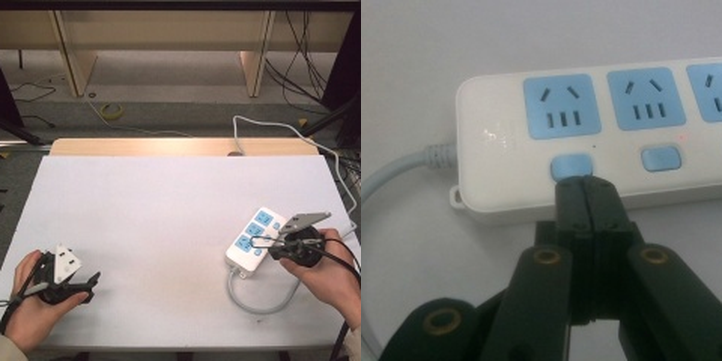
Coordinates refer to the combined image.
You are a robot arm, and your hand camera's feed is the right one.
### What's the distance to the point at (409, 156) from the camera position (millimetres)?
160

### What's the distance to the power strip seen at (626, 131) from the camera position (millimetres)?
153

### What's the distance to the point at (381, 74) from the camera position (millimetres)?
195

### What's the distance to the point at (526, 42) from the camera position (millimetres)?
204

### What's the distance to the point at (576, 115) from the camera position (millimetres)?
155

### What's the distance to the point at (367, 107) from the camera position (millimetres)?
188

